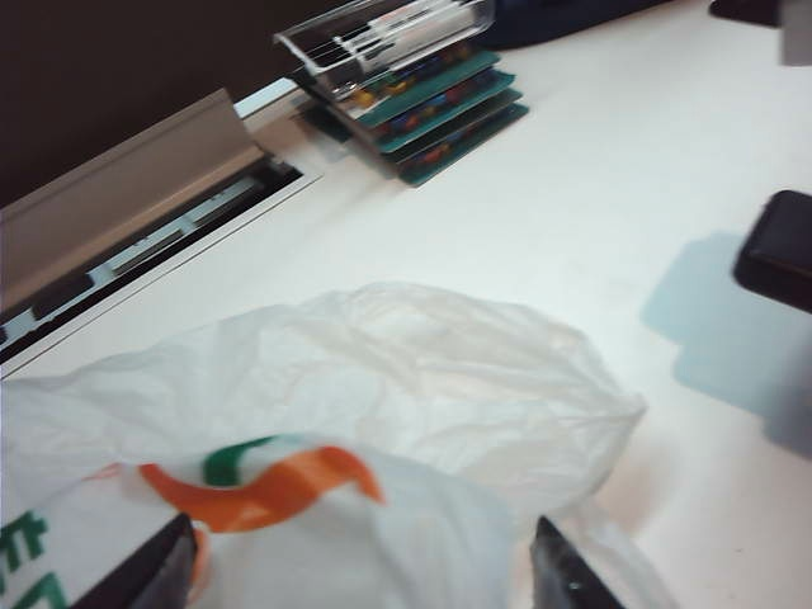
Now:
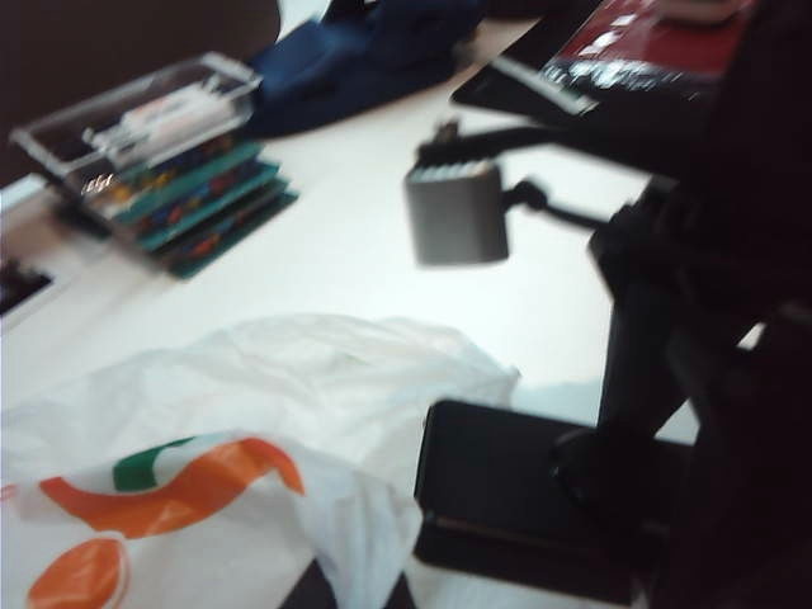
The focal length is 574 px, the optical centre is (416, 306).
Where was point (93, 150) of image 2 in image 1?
[344, 54]
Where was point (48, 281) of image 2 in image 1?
[299, 174]
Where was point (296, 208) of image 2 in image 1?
[527, 121]
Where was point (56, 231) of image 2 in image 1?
[304, 130]
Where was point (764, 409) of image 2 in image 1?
out of view
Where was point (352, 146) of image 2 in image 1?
[590, 59]
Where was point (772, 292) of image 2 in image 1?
out of view
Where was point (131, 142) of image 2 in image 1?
[378, 47]
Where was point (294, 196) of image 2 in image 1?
[526, 109]
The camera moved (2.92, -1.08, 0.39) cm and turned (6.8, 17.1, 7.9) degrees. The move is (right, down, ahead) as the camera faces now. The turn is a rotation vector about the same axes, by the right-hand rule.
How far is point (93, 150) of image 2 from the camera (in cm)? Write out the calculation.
Same point in image 1: (344, 54)
Lens distortion: small
Corrected for the turn = (344, 54) rotated by (-6.8, -17.1, -7.9) degrees = (133, 137)
Parallax in x = 133 - 93 = 40 px
Pixels from centre = 133 - 416 = -283 px
Depth = (focal length * move right - pixels from centre * move ahead) / parallax = (574 * 2.92 - (-283) * 0.39) / 40 = (1676.08 - (-110.37)) / 40 = 1786.45 / 40 = 44.7 cm
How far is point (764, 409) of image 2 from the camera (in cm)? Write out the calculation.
Same point in image 1: out of view, so can't triangulate
Depth by eye: about 10.4 cm
